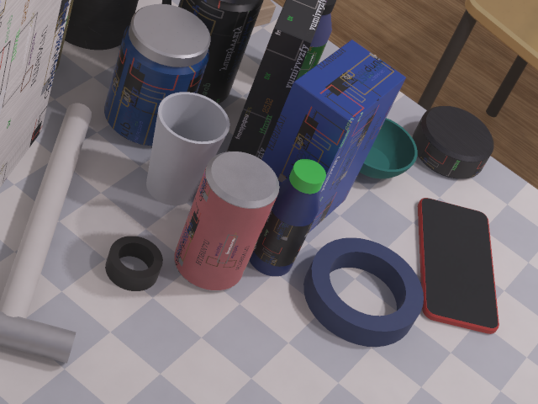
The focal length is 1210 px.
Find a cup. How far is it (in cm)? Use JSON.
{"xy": [181, 155], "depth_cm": 110.3}
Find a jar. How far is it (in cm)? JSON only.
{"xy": [155, 67], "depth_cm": 113.1}
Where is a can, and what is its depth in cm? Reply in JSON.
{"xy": [453, 142], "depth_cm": 129.7}
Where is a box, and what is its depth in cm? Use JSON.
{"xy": [276, 75], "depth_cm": 115.1}
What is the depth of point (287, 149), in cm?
111.0
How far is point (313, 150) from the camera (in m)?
1.092
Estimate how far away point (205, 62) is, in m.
1.159
